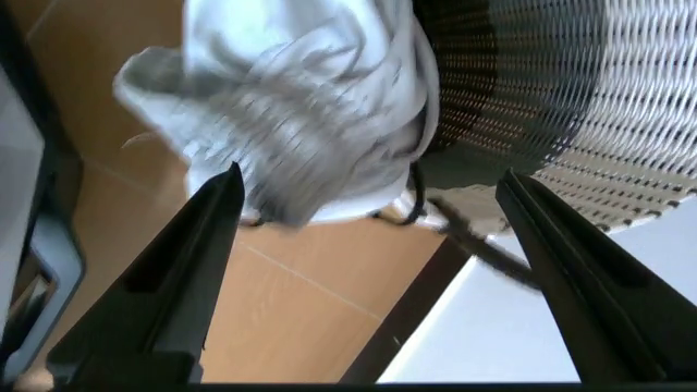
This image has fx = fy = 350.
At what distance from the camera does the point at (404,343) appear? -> 33.2 in.
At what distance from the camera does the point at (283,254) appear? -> 28.4 in.
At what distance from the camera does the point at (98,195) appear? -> 20.6 in.
